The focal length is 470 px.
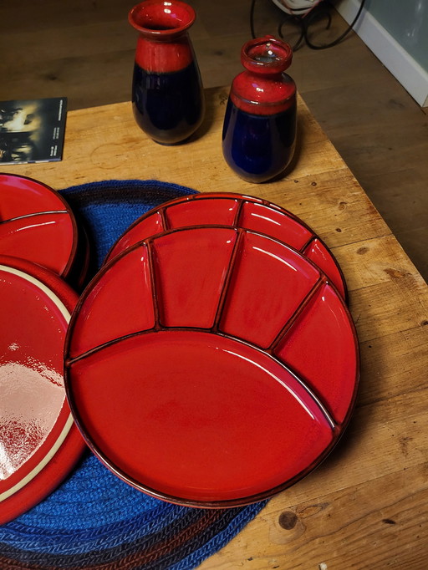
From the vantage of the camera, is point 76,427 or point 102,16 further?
point 102,16

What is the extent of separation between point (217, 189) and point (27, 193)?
1.01ft

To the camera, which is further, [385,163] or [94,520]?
[385,163]

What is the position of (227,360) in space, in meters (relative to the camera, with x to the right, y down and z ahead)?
(0.02, 0.09, 0.54)

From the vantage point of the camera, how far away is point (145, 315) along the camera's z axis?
0.56 m

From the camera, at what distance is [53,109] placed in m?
0.91

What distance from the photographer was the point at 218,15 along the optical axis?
6.73 feet

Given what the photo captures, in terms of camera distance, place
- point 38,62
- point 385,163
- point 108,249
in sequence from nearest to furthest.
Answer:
1. point 108,249
2. point 385,163
3. point 38,62

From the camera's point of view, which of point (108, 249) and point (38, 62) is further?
point (38, 62)

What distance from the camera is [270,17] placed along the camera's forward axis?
6.55ft

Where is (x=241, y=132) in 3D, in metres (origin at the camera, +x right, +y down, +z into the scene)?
(0.04, -0.23, 0.72)

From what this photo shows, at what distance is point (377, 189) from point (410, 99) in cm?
50

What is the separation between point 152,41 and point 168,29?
0.04m

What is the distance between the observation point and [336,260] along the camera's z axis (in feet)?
2.19

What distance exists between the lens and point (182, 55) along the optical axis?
2.37 ft

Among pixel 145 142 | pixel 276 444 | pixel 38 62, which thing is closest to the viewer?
pixel 276 444

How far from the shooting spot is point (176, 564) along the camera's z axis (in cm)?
50

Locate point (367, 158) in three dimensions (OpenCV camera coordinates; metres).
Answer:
(0.50, -0.41, 1.54)

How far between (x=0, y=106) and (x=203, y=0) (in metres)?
1.57

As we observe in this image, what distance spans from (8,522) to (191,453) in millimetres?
227

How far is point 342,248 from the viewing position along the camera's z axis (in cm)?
74

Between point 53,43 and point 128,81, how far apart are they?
0.42 metres

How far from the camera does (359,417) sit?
0.59 m
